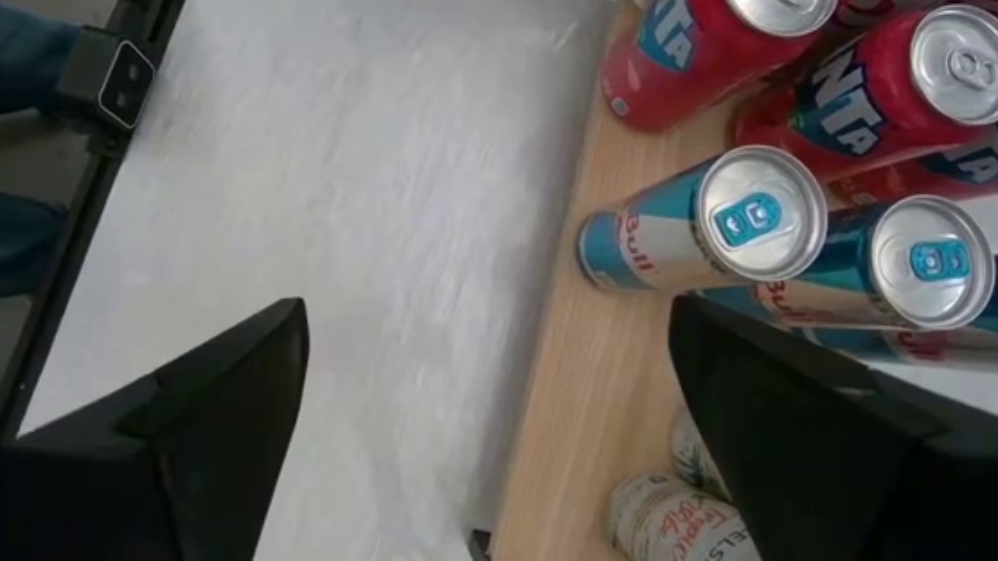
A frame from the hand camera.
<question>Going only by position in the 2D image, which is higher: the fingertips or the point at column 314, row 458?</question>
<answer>The fingertips</answer>
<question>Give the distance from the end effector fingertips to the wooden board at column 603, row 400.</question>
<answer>Roughly 0.248 m</answer>
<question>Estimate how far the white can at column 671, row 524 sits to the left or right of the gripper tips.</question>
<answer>Right: 0.099 m</answer>
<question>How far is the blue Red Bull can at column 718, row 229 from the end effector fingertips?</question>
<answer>Roughly 0.143 m</answer>
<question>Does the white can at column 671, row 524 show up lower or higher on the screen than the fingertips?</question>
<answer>Lower</answer>
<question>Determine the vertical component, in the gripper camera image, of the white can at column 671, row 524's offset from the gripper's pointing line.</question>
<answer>Down: 0.160 m</answer>
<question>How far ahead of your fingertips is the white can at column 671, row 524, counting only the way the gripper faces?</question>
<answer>Roughly 0.107 m</answer>
